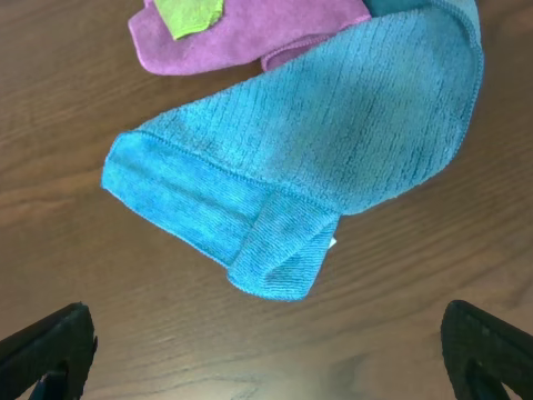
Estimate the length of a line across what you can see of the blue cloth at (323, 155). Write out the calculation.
Physical size ≈ 24.7 cm
Edge pixels: (177, 235), (482, 69)
Size in pixels = √((482 - 177)² + (235 - 69)²) = 347 px
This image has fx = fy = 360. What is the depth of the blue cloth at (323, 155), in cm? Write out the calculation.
Distance from the camera = focal length × physical size / size in pixels = 360 × 24.7 / 347 = 25.6 cm
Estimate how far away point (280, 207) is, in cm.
24.8
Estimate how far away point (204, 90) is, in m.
0.304
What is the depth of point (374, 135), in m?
0.246
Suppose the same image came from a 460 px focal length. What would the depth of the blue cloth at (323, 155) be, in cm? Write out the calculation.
Distance from the camera = focal length × physical size / size in pixels = 460 × 24.7 / 347 = 32.7 cm
